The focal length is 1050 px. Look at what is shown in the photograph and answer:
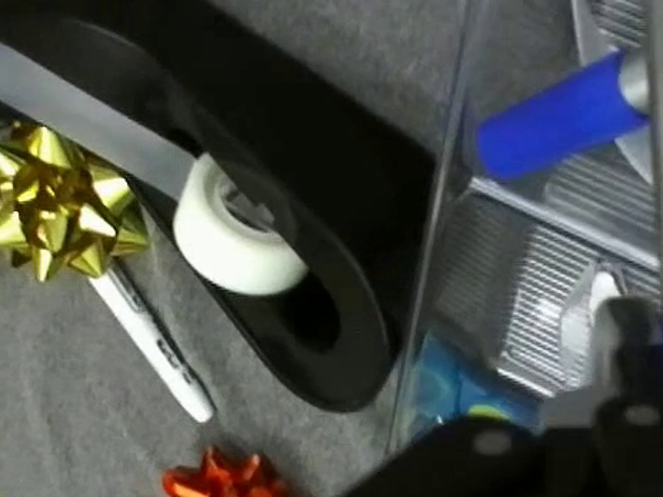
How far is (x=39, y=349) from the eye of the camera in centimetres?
53.2

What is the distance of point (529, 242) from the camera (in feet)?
0.990

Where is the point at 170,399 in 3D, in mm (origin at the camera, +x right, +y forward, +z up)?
(-70, 490, -68)

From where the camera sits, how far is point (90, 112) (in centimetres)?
33.0

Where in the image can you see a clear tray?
[525,270]

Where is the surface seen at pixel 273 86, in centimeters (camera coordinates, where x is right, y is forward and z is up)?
(-1.7, 32.8, 4.9)

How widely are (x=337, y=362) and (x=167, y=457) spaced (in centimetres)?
23.4

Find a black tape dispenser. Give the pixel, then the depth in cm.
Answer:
[307,142], 31.5 cm

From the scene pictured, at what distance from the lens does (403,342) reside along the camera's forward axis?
298 millimetres

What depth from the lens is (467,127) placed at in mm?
282

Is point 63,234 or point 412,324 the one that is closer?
point 412,324

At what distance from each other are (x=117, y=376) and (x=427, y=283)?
22.8 centimetres

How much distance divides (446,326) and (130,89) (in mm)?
121

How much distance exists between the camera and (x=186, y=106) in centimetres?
31.6

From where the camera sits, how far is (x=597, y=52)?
0.261 m

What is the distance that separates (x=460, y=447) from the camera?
0.117 m

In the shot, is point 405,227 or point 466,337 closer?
point 405,227

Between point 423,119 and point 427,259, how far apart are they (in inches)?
2.00

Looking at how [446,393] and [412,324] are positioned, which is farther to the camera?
[446,393]
